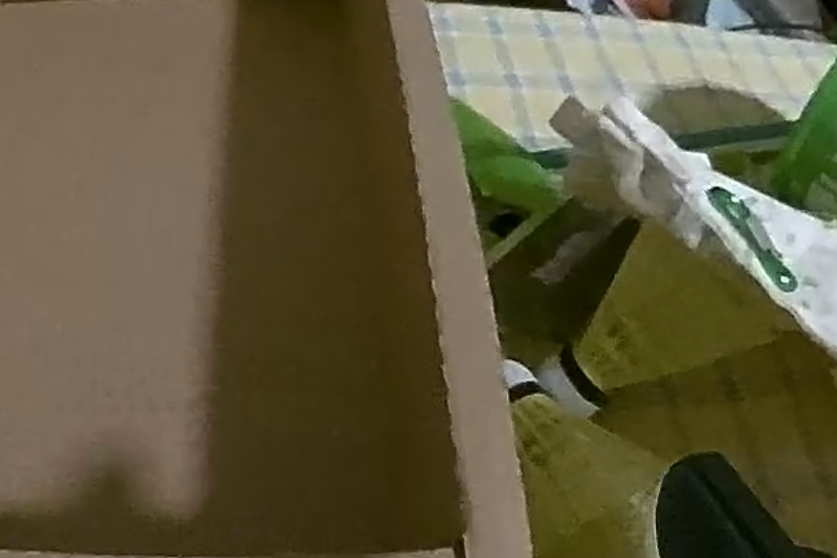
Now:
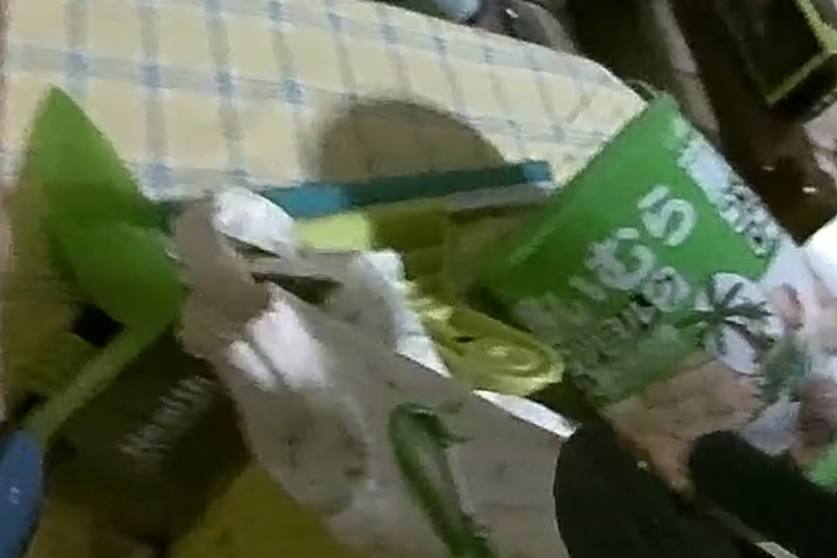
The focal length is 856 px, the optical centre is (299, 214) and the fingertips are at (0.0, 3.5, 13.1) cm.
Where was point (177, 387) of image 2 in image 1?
[566, 240]
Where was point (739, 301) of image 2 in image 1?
out of view
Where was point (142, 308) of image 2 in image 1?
[535, 201]
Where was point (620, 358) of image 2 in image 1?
out of view
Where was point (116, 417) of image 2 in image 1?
[524, 263]
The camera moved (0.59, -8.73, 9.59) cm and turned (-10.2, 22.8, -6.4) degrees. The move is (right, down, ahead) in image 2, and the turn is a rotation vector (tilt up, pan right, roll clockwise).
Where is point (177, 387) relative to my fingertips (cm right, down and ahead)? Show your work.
In image 1: (566, 240)
Lens distortion: small
Without the rotation = (566, 240) rotated by (10.2, -22.8, 6.4) degrees = (222, 97)
Disparity in y = 97 − 387 = -290 px
Pixels from centre = 97 − 214 = -117 px
Depth = (focal length × move down − pixels from centre × move ahead) / disparity = (856 × (-8.73) − (-117) × 9.59) / (-290) = (-7472.88 − (-1122.03)) / (-290) = -6350.85 / (-290) = 21.9 cm
Right of the camera = (x − centre x) × depth / focal length = (177 − 299) × 21.9 / 856 = -3.1 cm
Down from the camera = (y − centre y) × depth / focal length = (387 − 214) × 21.9 / 856 = 4.4 cm
From the fingertips = (right, down, depth) − fingertips = (-3.1, 4.4, 21.9) − (0.0, 3.5, 13.1) = (-3.1, 0.9, 8.8) cm
Is that point where the fingertips would close? no
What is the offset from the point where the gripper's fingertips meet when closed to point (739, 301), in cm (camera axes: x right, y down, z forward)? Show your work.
In image 1: out of view, so can't triangulate
Estimated depth ≈ 24.9 cm
Right of the camera ≈ 14.2 cm
Down from the camera ≈ 2.8 cm
From the fingertips = (right, down, depth) − fingertips = (14.2, 2.8, 24.9) − (0.0, 3.5, 13.1) = (14.2, -0.7, 11.8) cm
Is that point where the fingertips would close? no
